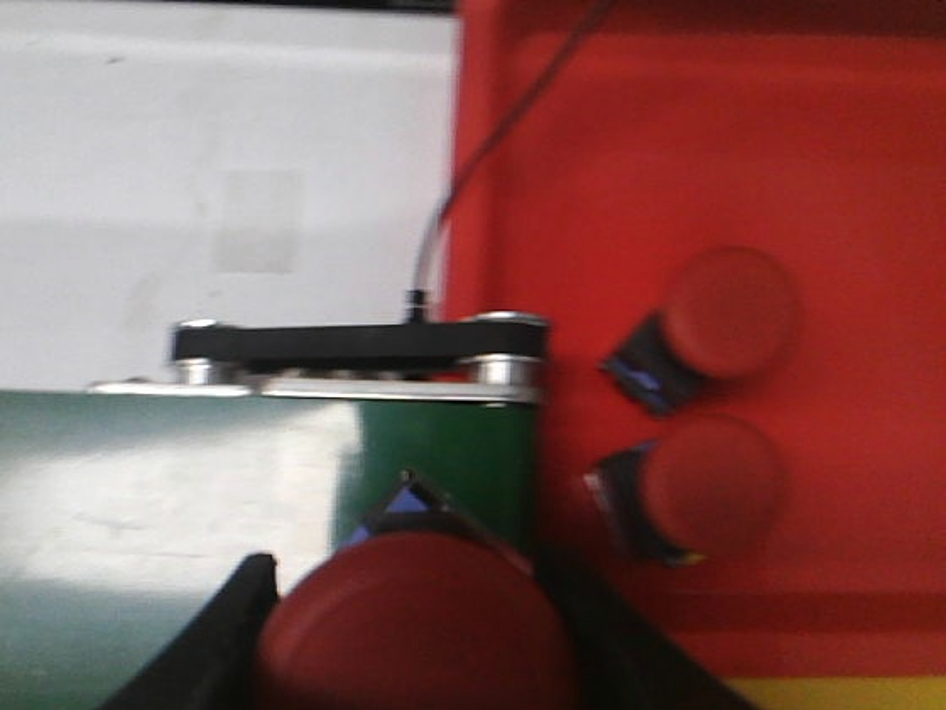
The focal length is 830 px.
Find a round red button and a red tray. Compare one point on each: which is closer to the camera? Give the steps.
Round red button: pixel (413, 677), depth ~ 8.1 cm
Red tray: pixel (879, 168), depth ~ 32.1 cm
Compare the depths: 8.1 < 32.1
Answer: round red button
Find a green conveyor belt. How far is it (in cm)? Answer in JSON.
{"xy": [68, 573], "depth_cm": 22.5}
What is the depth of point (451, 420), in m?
0.232
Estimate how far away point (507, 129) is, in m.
0.320
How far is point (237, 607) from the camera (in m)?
0.095
